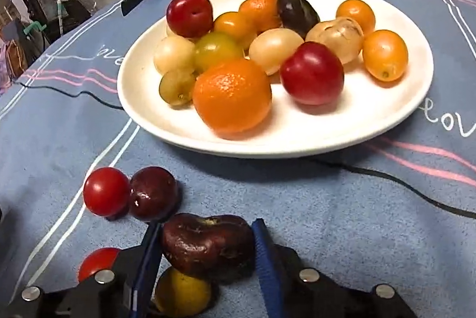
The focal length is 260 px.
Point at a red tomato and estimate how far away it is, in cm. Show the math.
Location: (106, 192)
Edge pixels: (106, 166), (106, 219)
Apparent size = 219 - 166 = 53 px
Actual size ~ 3.2 cm
Depth = focal length * actual size / apparent size = 260 * 3.2 / 53 = 15.7 cm
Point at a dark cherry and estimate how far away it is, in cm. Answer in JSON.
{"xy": [153, 194], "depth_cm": 13.6}
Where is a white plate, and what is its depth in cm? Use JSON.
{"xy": [361, 133], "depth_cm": 10.3}
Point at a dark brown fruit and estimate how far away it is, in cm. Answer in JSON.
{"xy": [208, 245], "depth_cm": 10.0}
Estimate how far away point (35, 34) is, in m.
1.450
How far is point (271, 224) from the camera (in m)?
0.127
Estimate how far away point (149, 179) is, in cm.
14.1
